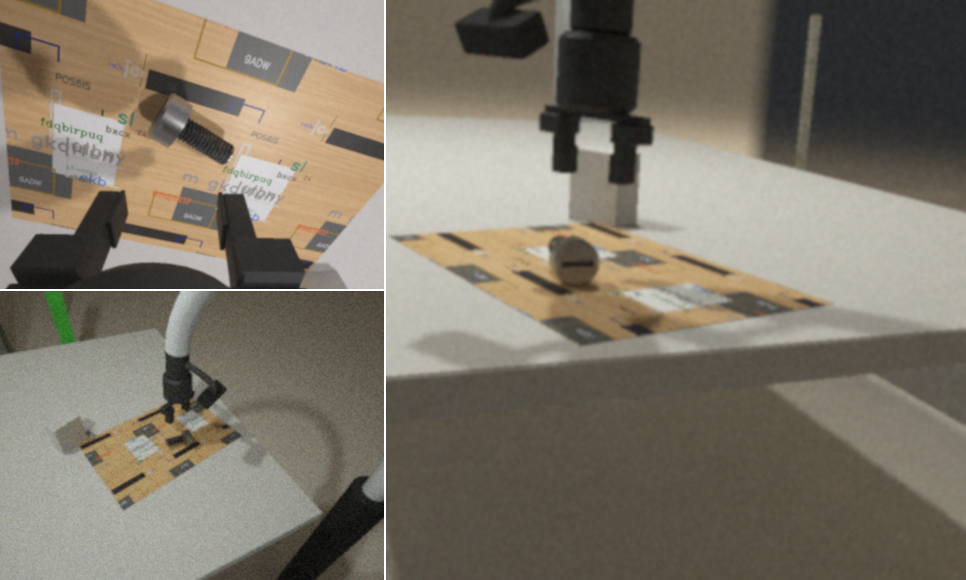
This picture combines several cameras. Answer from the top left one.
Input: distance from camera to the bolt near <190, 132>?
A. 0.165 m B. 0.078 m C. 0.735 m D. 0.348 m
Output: A.
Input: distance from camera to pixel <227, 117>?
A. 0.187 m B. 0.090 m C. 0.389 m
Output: A.
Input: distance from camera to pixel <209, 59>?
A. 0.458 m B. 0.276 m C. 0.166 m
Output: C.
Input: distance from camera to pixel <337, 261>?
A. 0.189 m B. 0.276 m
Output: B.
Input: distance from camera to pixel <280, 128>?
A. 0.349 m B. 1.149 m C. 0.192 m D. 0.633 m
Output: C.
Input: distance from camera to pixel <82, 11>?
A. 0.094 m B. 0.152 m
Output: B.
